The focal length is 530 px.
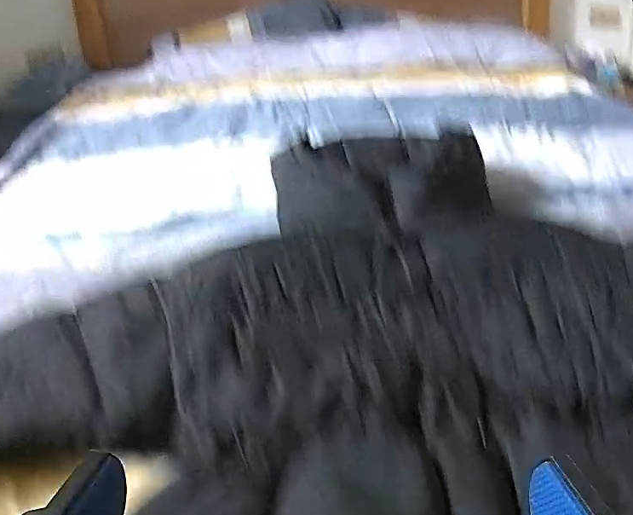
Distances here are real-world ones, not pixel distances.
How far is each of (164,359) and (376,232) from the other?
28.5 centimetres

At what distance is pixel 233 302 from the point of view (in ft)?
1.710

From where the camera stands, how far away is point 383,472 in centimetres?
31.6

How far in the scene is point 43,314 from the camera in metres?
0.506

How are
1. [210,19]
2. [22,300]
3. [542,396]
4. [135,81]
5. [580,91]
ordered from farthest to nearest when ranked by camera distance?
[210,19]
[135,81]
[580,91]
[22,300]
[542,396]

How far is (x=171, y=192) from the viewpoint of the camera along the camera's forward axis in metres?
0.862

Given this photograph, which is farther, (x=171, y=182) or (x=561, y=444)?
(x=171, y=182)

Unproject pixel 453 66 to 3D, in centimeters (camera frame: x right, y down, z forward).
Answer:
(42.9, -61.2, 155.7)

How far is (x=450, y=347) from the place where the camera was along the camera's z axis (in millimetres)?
474

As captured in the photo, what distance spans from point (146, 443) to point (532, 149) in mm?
866

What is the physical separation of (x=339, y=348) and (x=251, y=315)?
97 mm

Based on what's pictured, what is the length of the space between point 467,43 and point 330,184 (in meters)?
1.227

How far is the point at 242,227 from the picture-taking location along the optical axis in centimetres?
73.6

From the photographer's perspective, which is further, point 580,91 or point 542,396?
point 580,91

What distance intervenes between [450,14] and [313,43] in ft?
1.997

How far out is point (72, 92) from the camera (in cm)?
161.4

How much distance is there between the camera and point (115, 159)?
104.4cm

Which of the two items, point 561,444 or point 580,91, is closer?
point 561,444

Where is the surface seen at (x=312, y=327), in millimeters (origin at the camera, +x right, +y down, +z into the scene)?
(-4, 67, 498)

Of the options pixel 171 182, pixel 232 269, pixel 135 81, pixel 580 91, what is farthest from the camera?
pixel 135 81

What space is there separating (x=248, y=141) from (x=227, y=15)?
3.401ft

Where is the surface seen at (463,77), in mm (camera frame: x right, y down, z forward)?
(432, -546, 1469)

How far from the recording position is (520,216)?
0.608 m
